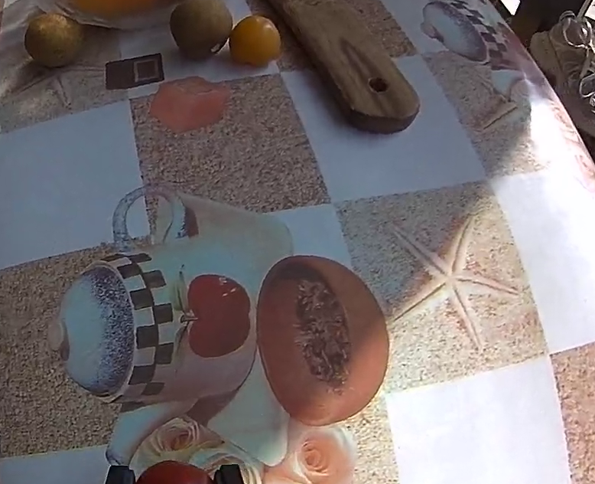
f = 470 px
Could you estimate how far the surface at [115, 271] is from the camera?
5.8 inches

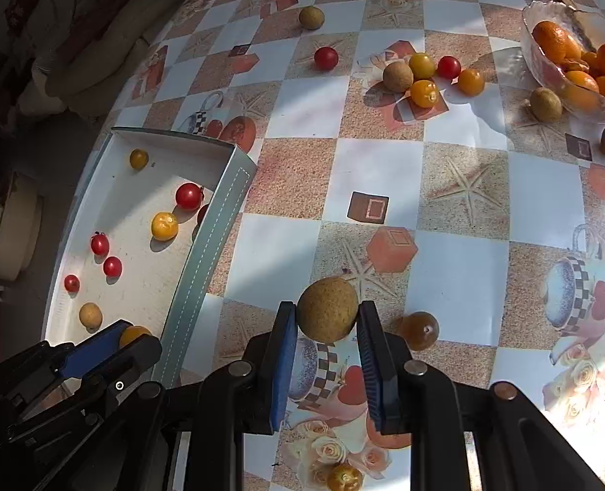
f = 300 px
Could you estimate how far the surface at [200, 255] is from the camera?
8.1 inches

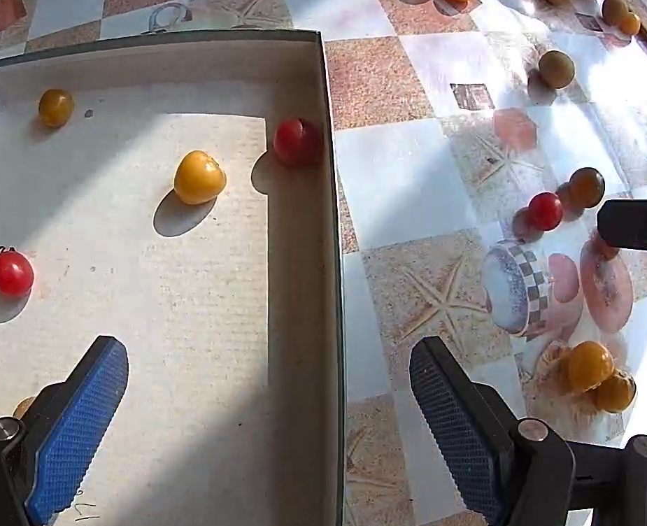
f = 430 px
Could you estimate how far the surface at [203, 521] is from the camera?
6.2 inches

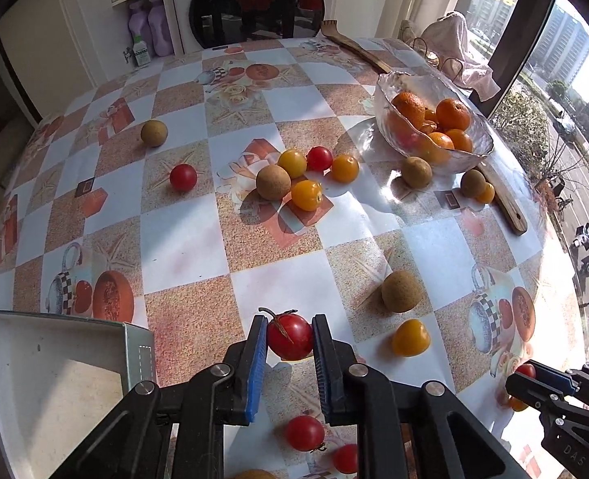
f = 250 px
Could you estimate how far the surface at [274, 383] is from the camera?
5.1 inches

